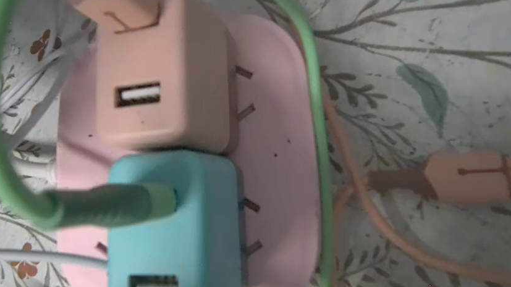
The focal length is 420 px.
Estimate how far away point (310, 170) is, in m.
0.132
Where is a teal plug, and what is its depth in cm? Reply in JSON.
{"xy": [174, 269], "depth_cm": 9.4}
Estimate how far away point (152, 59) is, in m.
0.100
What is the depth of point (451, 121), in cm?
14.9
